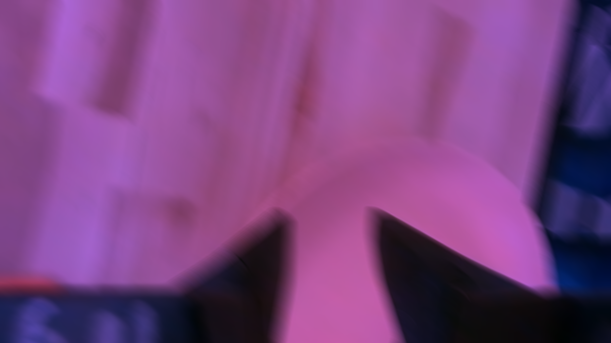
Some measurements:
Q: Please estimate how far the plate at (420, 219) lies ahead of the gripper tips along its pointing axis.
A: 11.5 centimetres.
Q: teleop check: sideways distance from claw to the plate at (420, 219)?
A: Close to 7.6 centimetres right.
